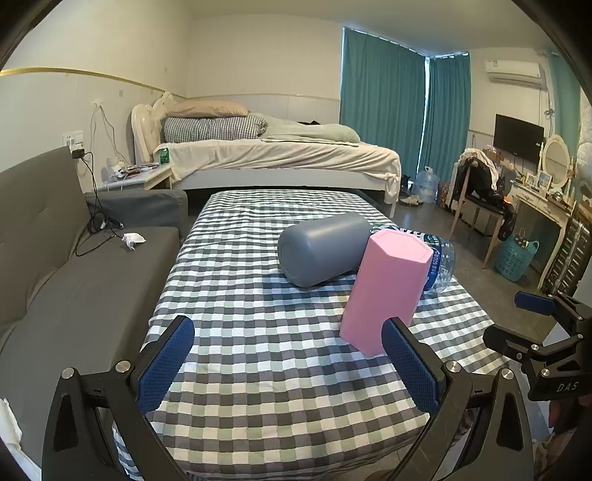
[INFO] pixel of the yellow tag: not in view
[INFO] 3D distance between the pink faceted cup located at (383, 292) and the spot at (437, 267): 11.8 centimetres
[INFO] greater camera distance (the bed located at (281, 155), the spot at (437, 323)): the bed located at (281, 155)
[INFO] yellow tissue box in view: no
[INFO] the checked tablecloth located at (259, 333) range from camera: 19.5 centimetres
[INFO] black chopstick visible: no
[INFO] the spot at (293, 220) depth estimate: 40.7 centimetres
